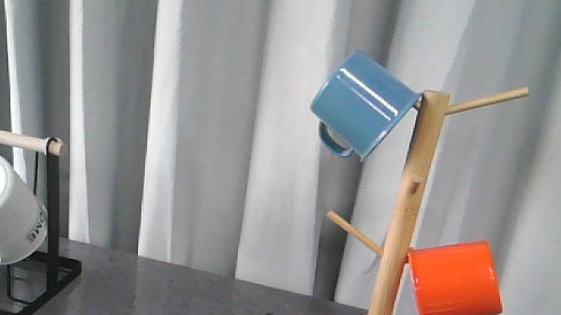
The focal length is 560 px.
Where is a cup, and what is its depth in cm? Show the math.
Pixel: (363, 100)
Edges: (325, 144), (389, 71)
Size in pixels = √((389 − 325)² + (144 − 71)²) = 97 px
Real size ≈ 8.7 cm
Depth = focal length × real size ÷ size in pixels = 560 × 8.7 ÷ 97 = 50.2 cm
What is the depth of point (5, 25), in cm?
71.4
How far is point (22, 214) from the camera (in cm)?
55.1
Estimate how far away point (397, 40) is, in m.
0.614
